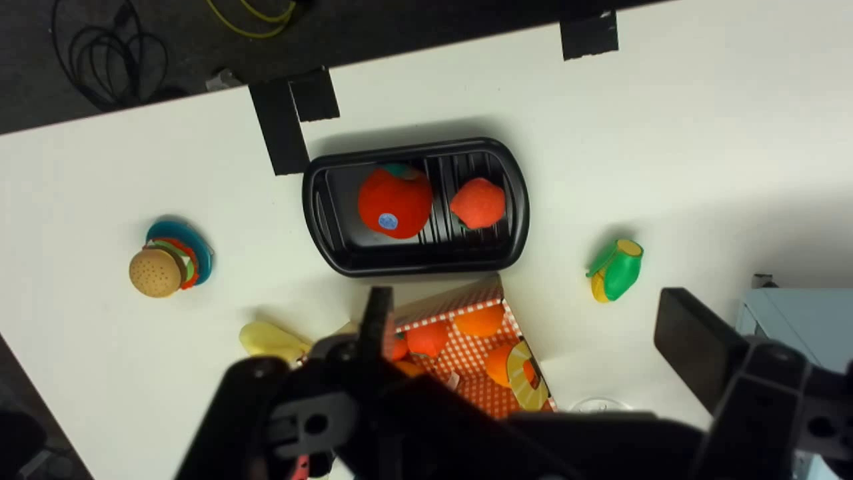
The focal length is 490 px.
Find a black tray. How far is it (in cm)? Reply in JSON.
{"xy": [347, 231], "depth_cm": 60.9}
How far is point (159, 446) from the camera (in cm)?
88.7
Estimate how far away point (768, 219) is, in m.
0.50
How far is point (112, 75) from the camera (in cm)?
155.8
